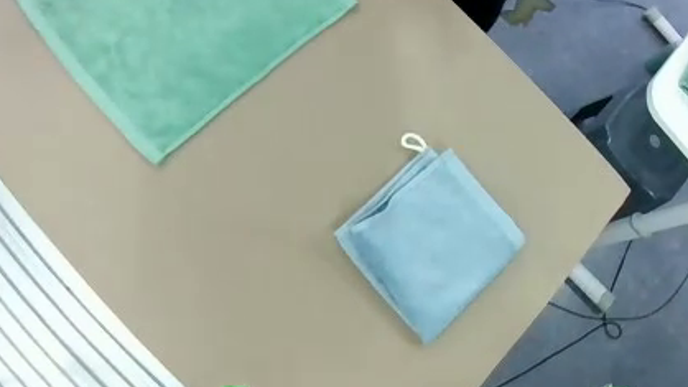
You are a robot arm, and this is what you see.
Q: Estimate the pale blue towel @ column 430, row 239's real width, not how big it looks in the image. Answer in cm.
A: 18.3cm
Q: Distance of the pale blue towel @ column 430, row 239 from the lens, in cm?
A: 71.1cm
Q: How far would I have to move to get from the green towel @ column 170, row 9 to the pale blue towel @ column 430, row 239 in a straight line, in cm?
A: 44.5cm
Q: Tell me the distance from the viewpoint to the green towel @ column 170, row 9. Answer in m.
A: 0.681m
